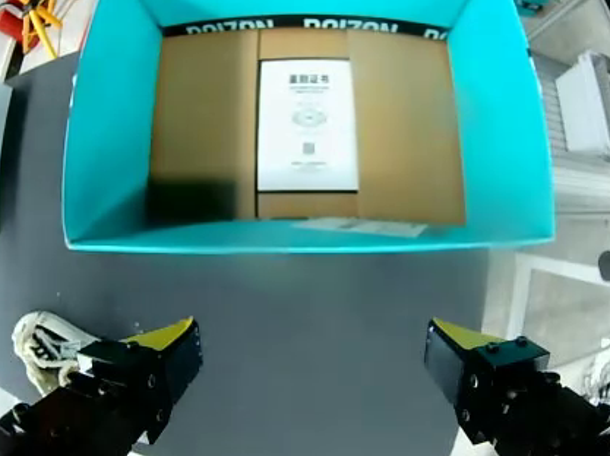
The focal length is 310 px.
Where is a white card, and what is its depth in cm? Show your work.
Position in the image: (306, 145)
Edges: (258, 124), (354, 124)
Size in pixels = 354 - 258 = 96 px
Physical size: about 11.3 cm
Distance = focal length * physical size / size in pixels = 310 * 11.3 / 96 = 36.5 cm
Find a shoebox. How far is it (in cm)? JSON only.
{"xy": [335, 108], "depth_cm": 34.7}
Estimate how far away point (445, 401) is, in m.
0.359
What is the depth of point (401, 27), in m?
0.328
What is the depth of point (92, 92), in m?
0.213
